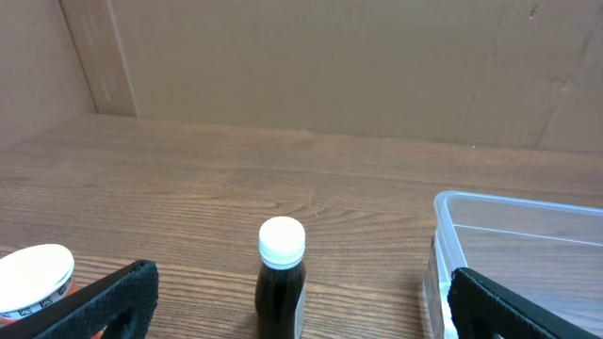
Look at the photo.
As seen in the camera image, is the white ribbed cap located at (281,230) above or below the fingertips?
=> above
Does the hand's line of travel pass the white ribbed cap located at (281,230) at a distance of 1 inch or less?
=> no
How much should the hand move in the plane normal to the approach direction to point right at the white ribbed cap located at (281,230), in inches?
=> left 0.5 inches, down 1.9 inches
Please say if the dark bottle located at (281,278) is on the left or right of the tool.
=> left
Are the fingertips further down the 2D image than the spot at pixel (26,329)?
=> no
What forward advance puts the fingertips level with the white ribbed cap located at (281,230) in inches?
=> about 3.5 inches
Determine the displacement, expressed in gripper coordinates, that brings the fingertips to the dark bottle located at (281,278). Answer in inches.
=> left 0.5 inches, down 2.7 inches, forward 2.6 inches
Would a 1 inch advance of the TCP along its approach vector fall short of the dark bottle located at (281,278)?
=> yes
